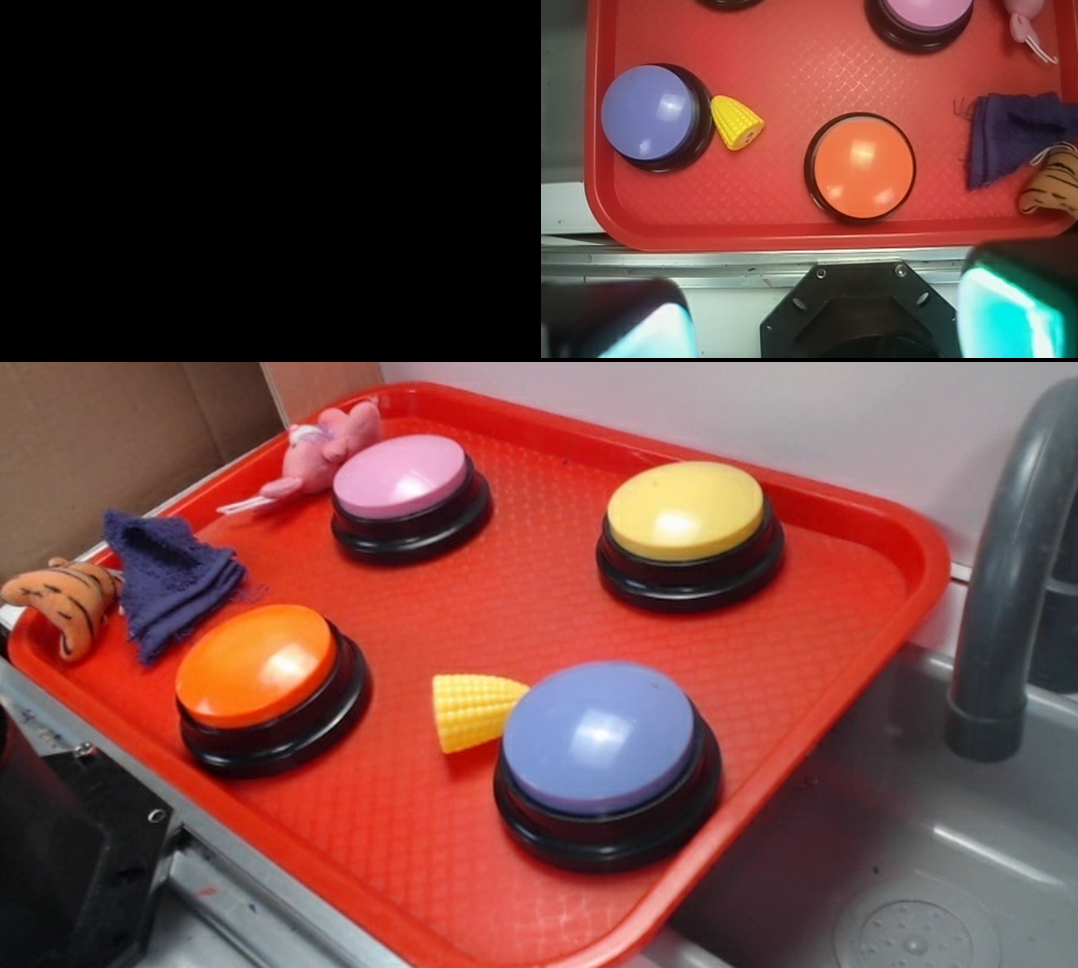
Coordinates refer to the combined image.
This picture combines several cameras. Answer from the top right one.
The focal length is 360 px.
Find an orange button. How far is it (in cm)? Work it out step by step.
Location: (861, 167)
Opposite edges: (805, 168), (915, 168)
Size in pixels = 915 - 805 = 110 px
True size ~ 8.1 cm
Distance from the camera = focal length * true size / size in pixels = 360 * 8.1 / 110 = 26.5 cm
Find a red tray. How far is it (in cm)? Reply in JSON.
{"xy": [794, 69], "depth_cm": 29.2}
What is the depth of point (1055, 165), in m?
0.274
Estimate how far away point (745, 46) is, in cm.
29.2
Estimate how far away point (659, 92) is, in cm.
25.4
